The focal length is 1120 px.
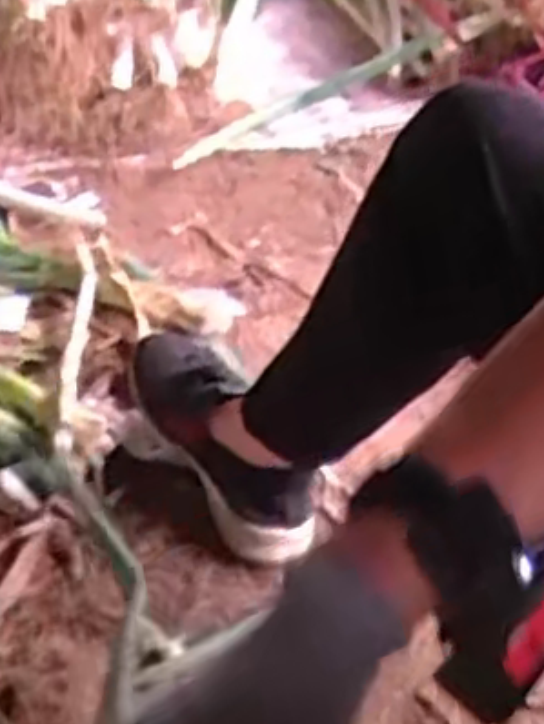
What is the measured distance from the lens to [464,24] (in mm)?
1313

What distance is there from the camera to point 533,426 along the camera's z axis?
1.337ft

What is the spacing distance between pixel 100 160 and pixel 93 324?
0.27 metres

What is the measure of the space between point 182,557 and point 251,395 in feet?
0.48

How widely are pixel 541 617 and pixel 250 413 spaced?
487mm

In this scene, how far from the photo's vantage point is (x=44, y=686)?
2.553 ft

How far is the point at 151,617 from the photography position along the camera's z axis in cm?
87.3

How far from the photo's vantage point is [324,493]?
0.95 m

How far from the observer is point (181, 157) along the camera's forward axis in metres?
1.27

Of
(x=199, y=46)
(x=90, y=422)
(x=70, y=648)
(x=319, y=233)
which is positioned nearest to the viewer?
(x=70, y=648)

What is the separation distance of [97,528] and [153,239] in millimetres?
367

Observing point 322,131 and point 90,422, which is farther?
point 322,131

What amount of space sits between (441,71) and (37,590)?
83.0 centimetres

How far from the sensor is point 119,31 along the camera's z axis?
4.142ft

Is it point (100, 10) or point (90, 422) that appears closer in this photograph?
point (90, 422)

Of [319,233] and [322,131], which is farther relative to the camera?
[322,131]

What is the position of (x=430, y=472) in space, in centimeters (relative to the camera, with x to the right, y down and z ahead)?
(5.8, 4.0, 41.2)

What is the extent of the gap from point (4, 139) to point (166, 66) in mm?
207

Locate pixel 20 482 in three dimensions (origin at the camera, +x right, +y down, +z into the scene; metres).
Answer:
(-0.200, 0.095, 0.906)

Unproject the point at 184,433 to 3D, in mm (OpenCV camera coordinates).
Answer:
(-72, 59, 939)

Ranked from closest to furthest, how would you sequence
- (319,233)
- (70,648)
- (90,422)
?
1. (70,648)
2. (90,422)
3. (319,233)

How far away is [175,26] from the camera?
130.7cm

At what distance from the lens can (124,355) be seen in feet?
3.37
